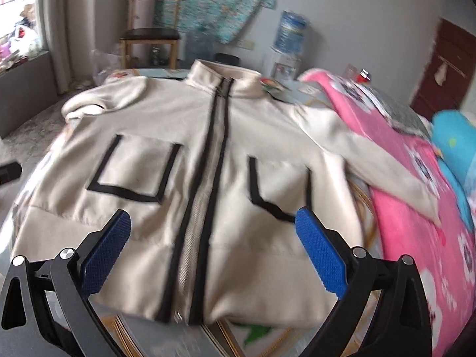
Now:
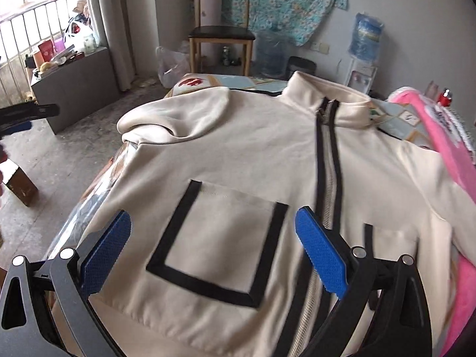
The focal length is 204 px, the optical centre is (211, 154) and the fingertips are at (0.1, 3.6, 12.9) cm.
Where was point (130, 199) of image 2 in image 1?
[75, 148]
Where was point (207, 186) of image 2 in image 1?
[126, 136]
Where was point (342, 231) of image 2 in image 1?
[227, 160]
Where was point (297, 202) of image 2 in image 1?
[189, 143]
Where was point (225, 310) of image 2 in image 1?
[138, 206]
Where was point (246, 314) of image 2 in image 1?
[153, 207]
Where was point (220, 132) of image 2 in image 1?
[137, 105]
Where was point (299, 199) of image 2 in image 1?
[191, 141]
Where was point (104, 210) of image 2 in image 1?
[58, 158]
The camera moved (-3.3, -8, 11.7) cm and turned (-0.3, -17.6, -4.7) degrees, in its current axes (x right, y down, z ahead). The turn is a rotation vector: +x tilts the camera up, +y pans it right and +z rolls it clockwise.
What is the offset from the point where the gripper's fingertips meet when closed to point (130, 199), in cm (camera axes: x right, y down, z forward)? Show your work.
In image 1: (75, 148)
Lens distortion: too large to triangulate
Depth by eye ≈ 22.1 cm
Right of the camera ≈ -9.4 cm
Down from the camera ≈ 5.2 cm
From the fingertips = (right, down, depth) − fingertips = (-9.4, 5.2, 22.1) − (0.1, 3.6, 12.9) = (-9.5, 1.6, 9.2) cm
Would closing now pinch that exact spot? no
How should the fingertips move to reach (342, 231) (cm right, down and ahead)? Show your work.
In image 1: (227, 160)
Lens distortion: too large to triangulate
Depth by eye ≈ 19.2 cm
Right of the camera ≈ 15.6 cm
Down from the camera ≈ 9.1 cm
From the fingertips = (right, down, depth) − fingertips = (15.6, 9.1, 19.2) − (0.1, 3.6, 12.9) = (15.5, 5.5, 6.3) cm
Would closing now pinch that exact spot? no
